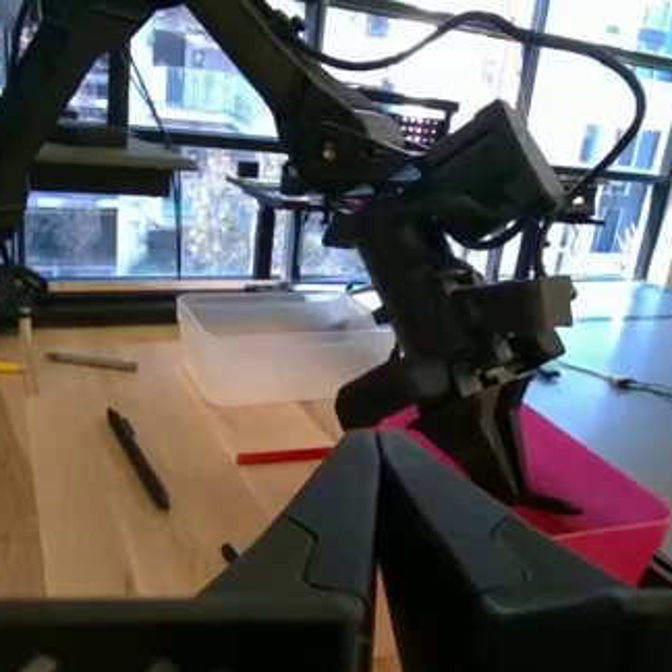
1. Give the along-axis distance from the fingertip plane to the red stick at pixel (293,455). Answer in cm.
34.6
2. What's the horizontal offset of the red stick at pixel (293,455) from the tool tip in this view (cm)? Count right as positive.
-3.0
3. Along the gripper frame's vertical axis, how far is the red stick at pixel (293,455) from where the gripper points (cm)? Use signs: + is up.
-20.1
